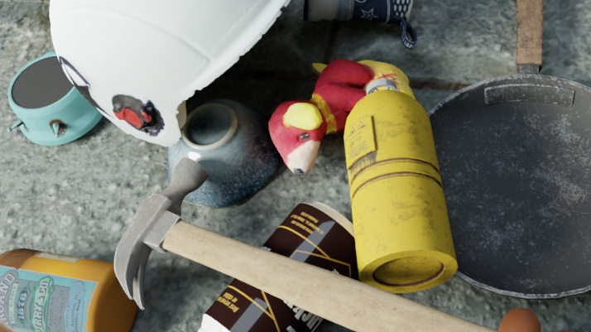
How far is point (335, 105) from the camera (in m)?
0.640
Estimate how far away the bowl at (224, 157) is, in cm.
67.4
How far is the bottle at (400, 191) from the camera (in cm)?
57.5
